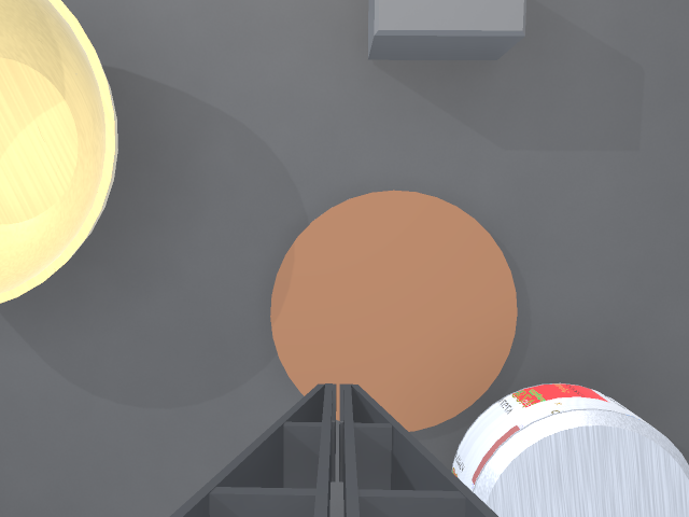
### How far does the camera sit from the can @ (573, 459) in m? Answer in JSON.
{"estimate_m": 0.181}

### Give me the depth of point (117, 269). Use m. Answer in JSON.
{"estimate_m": 0.205}

### distance camera the coaster @ (396, 306)
Use m. Answer in JSON.
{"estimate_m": 0.205}

### Tell me the distance between the can @ (573, 459) and point (586, 462). Use m. Answer in JSON.
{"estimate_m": 0.005}

### depth of point (50, 81)
Use m. Answer in JSON.
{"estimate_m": 0.192}

### Please tell me the depth of point (72, 332) as seen from the camera. Use m. Answer in JSON.
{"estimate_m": 0.207}

### Range to point (439, 265) in m? Answer in JSON.
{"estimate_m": 0.204}

